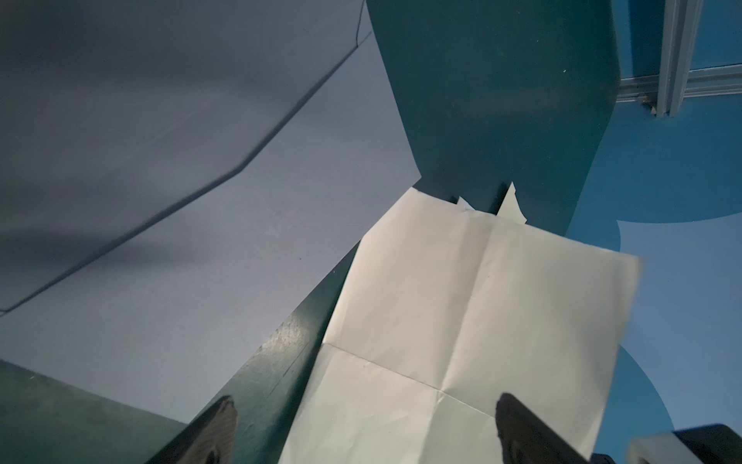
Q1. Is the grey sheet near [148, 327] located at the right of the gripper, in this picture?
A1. Nope.

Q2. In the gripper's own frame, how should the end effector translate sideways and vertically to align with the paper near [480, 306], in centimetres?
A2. Move 8.1 cm right and 3.0 cm down.

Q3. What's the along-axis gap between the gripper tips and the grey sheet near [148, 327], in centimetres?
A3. Roughly 3.3 cm ahead of the tips.

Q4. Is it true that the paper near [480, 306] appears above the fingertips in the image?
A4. Yep.

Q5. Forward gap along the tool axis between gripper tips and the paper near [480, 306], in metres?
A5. Approximately 0.085 m.

